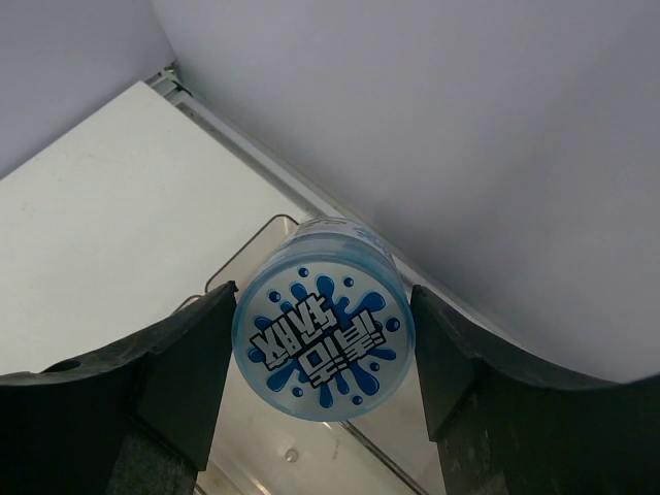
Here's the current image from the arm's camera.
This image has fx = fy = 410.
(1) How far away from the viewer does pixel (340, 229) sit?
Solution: Depth: 16.0 cm.
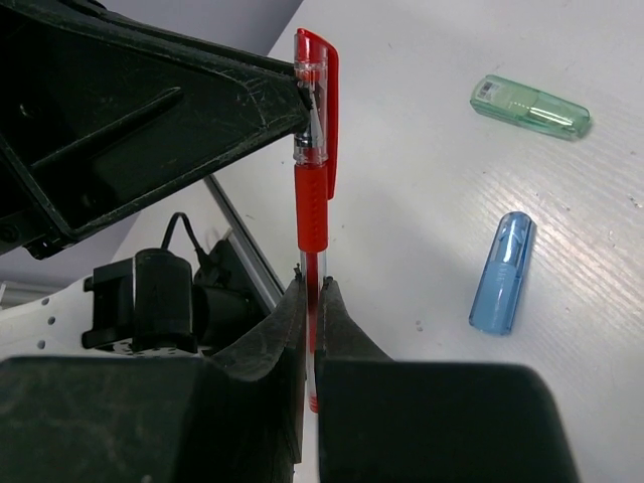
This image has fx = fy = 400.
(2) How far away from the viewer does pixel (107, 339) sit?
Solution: Depth: 29.1 cm.
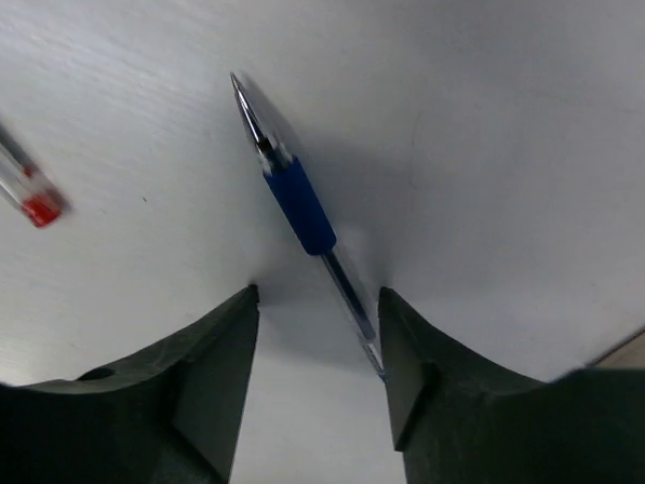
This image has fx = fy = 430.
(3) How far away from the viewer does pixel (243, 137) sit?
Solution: Depth: 11.0 cm.
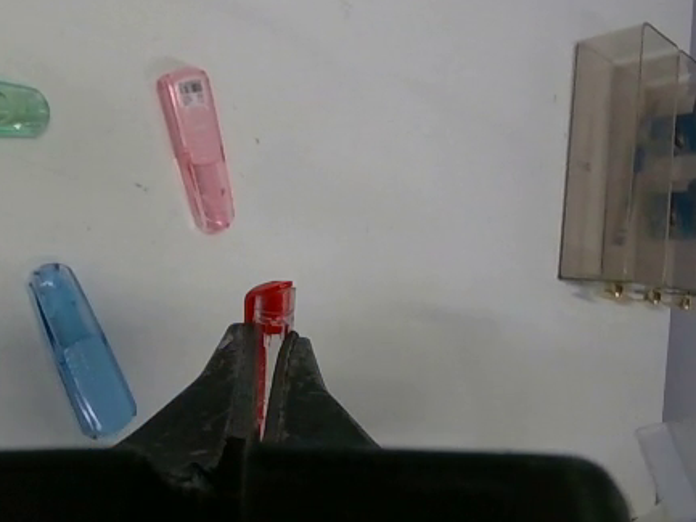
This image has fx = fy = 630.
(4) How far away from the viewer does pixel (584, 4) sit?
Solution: Depth: 61.0 cm.
